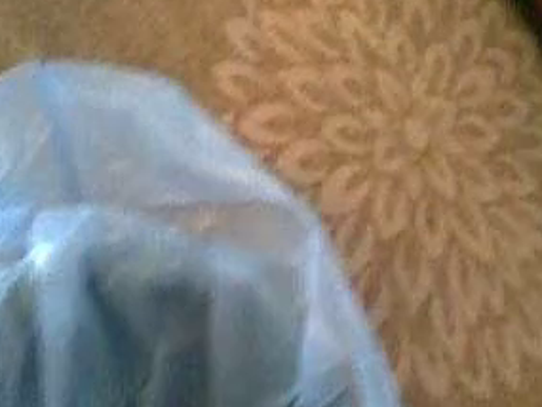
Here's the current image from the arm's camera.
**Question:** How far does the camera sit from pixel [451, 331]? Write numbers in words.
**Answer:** sixty-two centimetres

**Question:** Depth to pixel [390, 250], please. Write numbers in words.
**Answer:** sixty-three centimetres

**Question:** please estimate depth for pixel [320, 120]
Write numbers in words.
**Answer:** sixty-five centimetres

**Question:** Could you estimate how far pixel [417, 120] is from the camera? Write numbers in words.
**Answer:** sixty-nine centimetres

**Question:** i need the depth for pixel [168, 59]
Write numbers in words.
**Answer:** sixty-two centimetres

